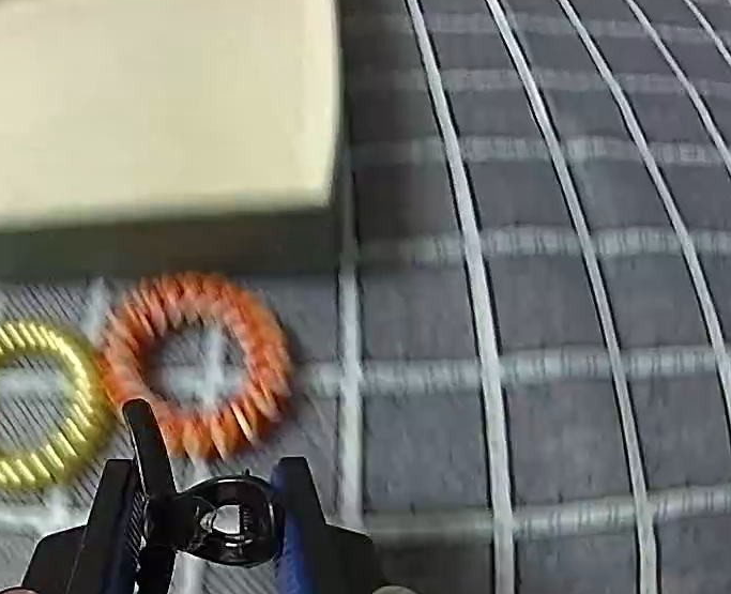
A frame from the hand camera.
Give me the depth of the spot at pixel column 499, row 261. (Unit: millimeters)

208 millimeters

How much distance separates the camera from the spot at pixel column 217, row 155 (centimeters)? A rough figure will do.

23 centimeters

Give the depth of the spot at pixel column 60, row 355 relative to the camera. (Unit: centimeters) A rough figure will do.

18 centimeters

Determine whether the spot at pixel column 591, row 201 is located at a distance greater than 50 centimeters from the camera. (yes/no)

No

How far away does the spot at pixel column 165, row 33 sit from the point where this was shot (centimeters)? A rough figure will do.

28 centimeters

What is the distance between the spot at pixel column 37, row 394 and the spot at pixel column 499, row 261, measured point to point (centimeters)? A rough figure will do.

15 centimeters

